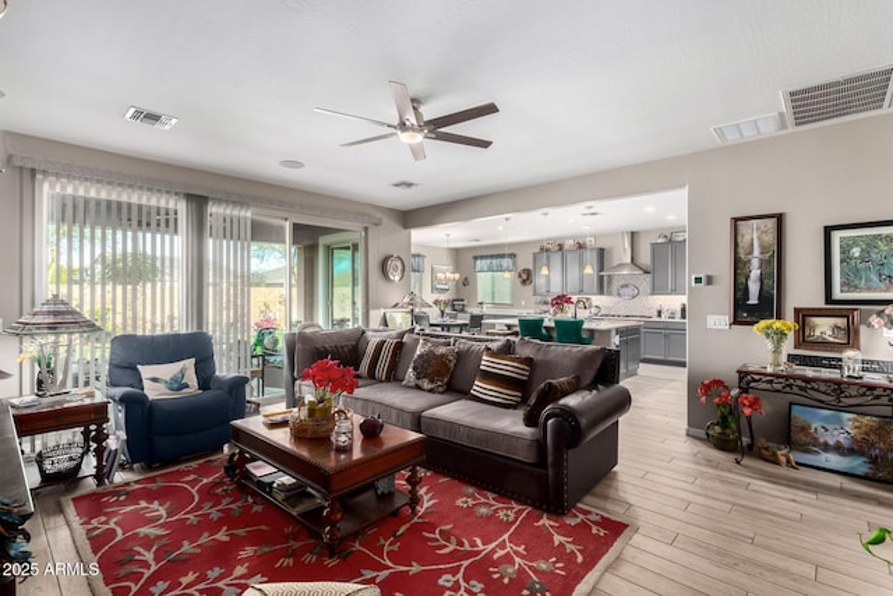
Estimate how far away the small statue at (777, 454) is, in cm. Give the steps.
Edges: (757, 440), (798, 468)
Actual span ≈ 40.3 cm
Apparent span = √((798 − 757)² + (468 − 440)²) = 50 px
Focal length ≈ 430 px
Distance = focal length × actual span / apparent span = 430 × 40.3 / 50 = 346.6 cm
